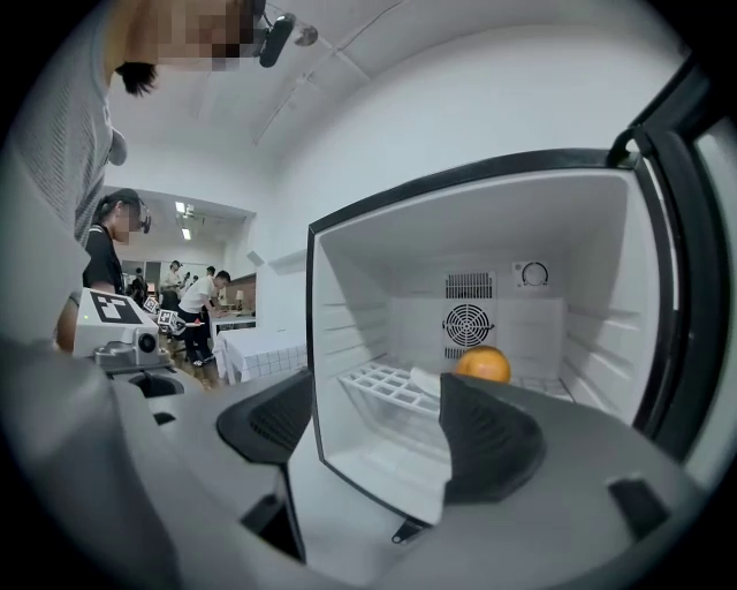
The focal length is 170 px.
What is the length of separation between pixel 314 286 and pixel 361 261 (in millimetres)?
110

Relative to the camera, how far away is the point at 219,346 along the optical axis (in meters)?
1.289

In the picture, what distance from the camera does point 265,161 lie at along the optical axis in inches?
79.40

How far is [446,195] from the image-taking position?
13.9 cm

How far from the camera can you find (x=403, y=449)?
0.273 m

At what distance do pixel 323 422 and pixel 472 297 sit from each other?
35.5 cm

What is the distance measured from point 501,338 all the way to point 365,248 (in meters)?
0.291

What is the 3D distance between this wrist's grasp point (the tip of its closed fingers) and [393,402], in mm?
149

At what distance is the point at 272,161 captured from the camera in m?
2.102

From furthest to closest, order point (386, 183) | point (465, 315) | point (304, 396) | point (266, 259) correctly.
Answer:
1. point (266, 259)
2. point (386, 183)
3. point (465, 315)
4. point (304, 396)

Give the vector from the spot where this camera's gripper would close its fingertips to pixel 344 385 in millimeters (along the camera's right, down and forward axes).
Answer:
(-42, 124, 189)

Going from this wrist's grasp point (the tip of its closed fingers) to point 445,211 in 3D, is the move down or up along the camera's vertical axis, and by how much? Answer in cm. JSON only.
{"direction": "up", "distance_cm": 13.4}

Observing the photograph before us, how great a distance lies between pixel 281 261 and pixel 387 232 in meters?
1.947

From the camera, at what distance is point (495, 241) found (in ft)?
0.754

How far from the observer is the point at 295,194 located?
1.710 m

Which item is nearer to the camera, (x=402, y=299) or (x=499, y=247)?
(x=499, y=247)

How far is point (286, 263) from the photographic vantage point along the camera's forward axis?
184.2 cm

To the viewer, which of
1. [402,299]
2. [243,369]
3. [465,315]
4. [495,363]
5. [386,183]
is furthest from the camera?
[386,183]

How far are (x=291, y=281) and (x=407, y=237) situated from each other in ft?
5.849

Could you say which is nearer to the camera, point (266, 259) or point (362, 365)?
point (362, 365)

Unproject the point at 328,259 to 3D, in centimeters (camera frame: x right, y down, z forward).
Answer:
(-7.0, -4.9, 27.8)

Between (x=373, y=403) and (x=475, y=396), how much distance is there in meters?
0.366

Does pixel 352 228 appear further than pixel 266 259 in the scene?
No

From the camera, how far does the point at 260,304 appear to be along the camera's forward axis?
2.210m

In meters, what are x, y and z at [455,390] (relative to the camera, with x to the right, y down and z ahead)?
(0.041, 0.050, 0.074)

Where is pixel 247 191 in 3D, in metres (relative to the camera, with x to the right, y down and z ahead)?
(-1.697, -1.332, 1.886)

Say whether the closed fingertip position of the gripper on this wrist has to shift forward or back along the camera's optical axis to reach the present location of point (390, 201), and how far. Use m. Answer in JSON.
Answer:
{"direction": "forward", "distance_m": 0.067}
